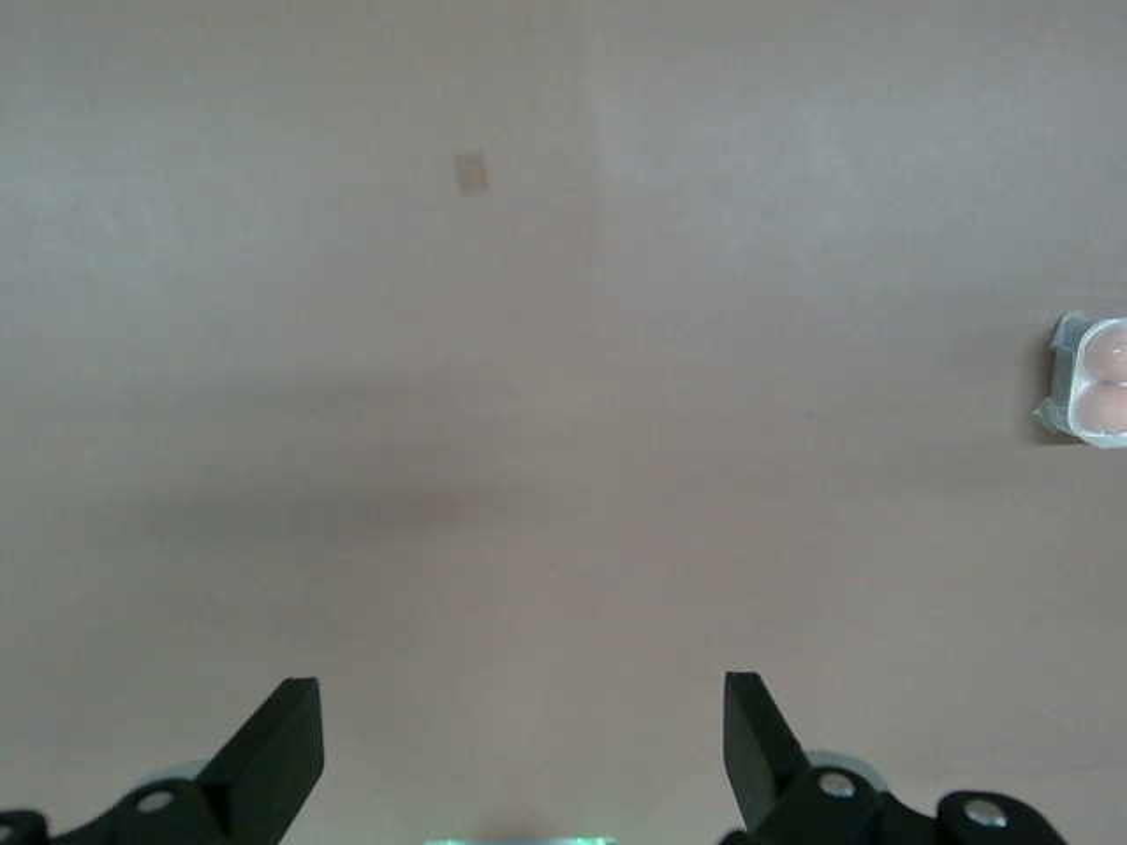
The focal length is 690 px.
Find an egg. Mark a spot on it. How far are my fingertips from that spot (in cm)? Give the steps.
Where the fingertips would meet: pixel (526, 688), depth ≈ 16.4 cm
Egg: pixel (1101, 405), depth ≈ 53.8 cm
Ahead = object depth − fingertip depth = 53.8 − 16.4 = 37.4 cm
Right of the fingertips ≈ 43.4 cm
Down from the fingertips ≈ -8.2 cm
Distance = √(ahead² + right² + down²) = √(37.4² + 43.4² + (-8.2)²) = 57.9 cm
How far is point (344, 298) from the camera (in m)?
0.56
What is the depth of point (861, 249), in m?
0.55
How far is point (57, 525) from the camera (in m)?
0.61
